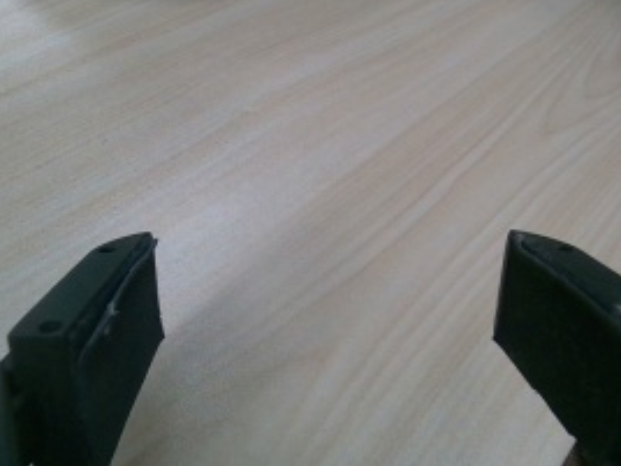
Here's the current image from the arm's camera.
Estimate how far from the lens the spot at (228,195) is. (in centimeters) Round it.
About 16 centimeters from the camera.
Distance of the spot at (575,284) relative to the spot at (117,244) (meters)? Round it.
About 0.08 meters apart.
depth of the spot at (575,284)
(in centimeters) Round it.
I'd estimate 8 centimeters.
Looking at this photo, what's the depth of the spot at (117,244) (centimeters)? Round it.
Roughly 9 centimeters from the viewpoint.
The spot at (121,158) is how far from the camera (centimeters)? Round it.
Its depth is about 15 centimeters.
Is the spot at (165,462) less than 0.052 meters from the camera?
No.
